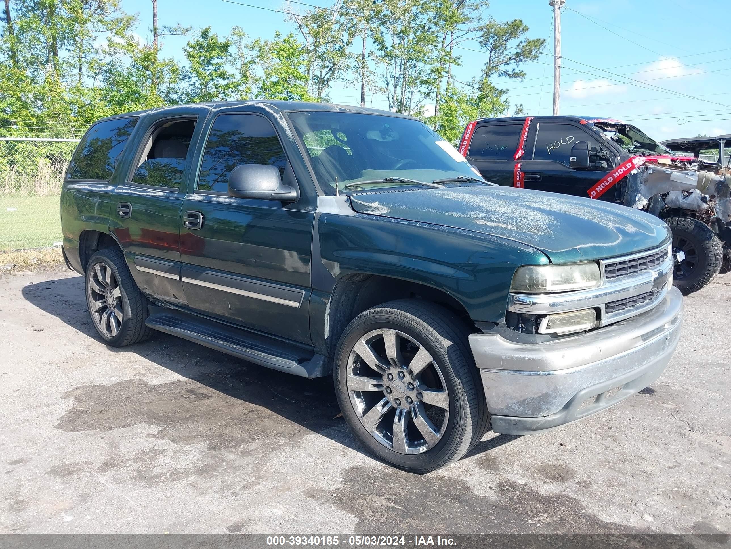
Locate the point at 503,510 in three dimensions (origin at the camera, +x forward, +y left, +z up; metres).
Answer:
(2.81, -0.65, -1.11)

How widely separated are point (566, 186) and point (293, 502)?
6623 mm

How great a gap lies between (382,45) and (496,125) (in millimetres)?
25912

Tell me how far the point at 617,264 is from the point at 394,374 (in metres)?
1.26

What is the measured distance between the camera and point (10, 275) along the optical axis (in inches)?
333

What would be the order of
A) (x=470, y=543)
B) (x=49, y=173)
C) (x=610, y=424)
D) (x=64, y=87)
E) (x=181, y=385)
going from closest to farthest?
(x=470, y=543) → (x=610, y=424) → (x=181, y=385) → (x=49, y=173) → (x=64, y=87)

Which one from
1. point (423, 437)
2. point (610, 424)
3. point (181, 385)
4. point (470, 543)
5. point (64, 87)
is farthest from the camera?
point (64, 87)

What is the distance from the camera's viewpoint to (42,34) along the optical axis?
86.4 feet

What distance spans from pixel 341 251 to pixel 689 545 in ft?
6.97

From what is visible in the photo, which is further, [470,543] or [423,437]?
[423,437]

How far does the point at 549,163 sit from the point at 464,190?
5.13m

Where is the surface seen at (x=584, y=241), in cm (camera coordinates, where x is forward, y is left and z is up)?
(286, -105, 16)

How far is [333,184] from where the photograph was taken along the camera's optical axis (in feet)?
11.8

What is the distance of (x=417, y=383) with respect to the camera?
3.09 meters

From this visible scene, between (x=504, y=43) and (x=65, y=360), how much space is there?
44.4 meters

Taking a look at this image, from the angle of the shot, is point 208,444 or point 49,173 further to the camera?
point 49,173

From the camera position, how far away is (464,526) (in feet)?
8.80

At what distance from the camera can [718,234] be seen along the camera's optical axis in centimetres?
750

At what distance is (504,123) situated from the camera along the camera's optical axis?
9.12 meters

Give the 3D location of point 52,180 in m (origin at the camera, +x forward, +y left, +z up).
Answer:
(16.84, 8.82, 2.65)

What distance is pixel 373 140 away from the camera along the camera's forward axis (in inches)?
160

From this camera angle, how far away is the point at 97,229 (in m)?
5.23

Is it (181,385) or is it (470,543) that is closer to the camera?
(470,543)
